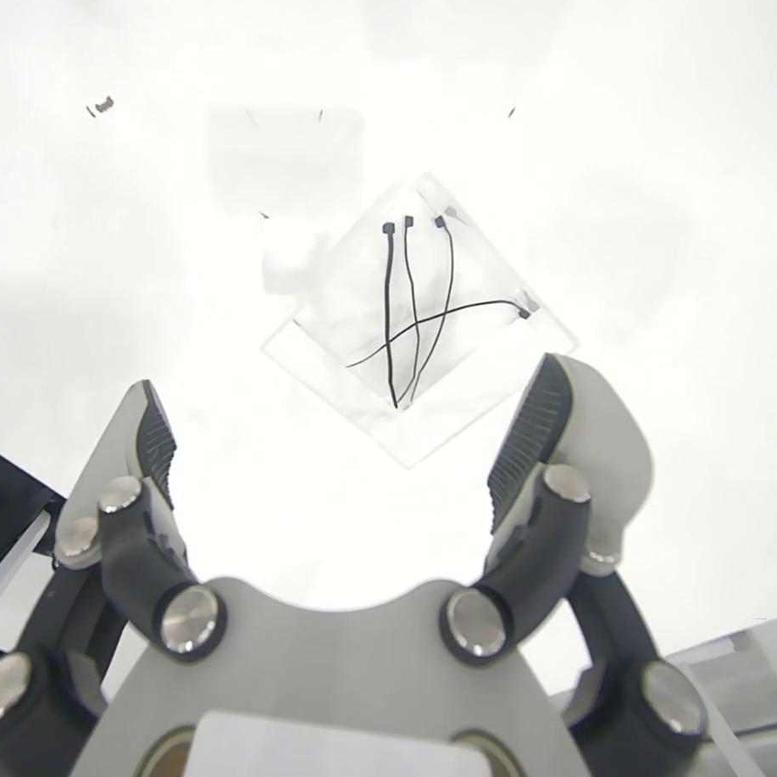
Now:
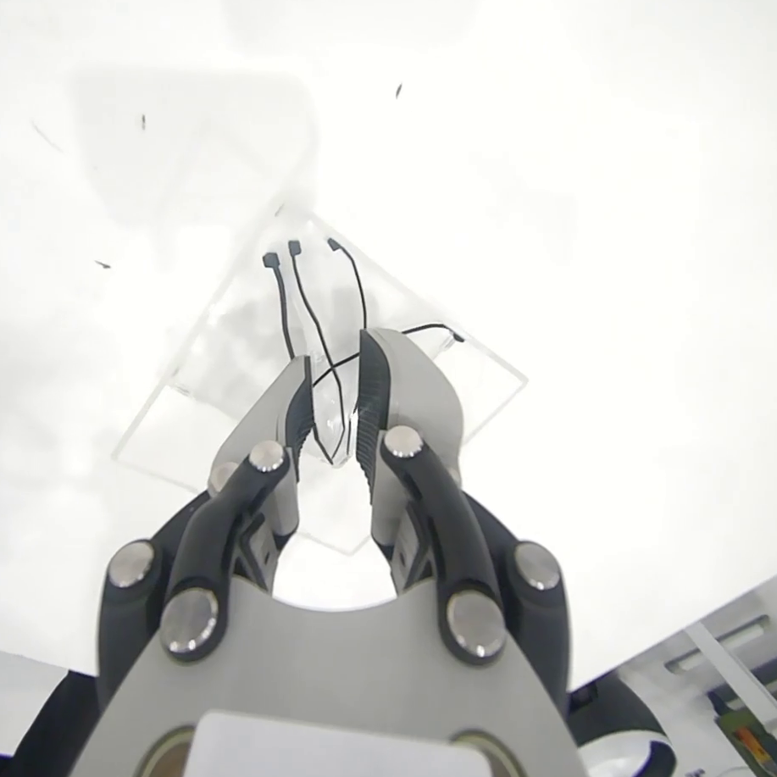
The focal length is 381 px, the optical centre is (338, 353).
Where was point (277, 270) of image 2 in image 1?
[391, 237]
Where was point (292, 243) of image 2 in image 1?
[407, 218]
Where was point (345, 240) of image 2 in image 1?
[448, 221]
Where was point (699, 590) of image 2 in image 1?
[714, 612]
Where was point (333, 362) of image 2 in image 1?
[417, 319]
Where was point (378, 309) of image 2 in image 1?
[461, 282]
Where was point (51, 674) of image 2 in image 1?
hidden
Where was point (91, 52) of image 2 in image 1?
[301, 64]
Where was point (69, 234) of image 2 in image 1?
[249, 189]
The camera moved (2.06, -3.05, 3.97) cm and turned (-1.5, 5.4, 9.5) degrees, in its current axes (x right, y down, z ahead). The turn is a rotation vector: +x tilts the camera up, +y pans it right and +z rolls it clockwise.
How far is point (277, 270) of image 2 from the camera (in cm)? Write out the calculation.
In image 1: (391, 237)
Lens distortion: small
Without the rotation = (391, 237) rotated by (1.5, -5.4, -9.5) degrees = (335, 223)
Shift in x = 335 - 277 = 58 px
Pixels from centre = 335 - 338 = -3 px
Depth = (focal length * move right - pixels from centre * move ahead) / shift = (381 * 2.06 - (-3) * 3.97) / 58 = (784.86 - (-11.91)) / 58 = 796.77 / 58 = 13.7 cm
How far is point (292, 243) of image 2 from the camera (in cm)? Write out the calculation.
In image 1: (407, 218)
Lens distortion: small
Without the rotation = (407, 218) rotated by (1.5, -5.4, -9.5) degrees = (347, 201)
Shift in x = 347 - 292 = 55 px
Pixels from centre = 347 - 338 = 9 px
Depth = (focal length * move right - pixels from centre * move ahead) / shift = (381 * 2.06 - 9 * 3.97) / 55 = (784.86 - 35.73) / 55 = 749.13 / 55 = 13.6 cm
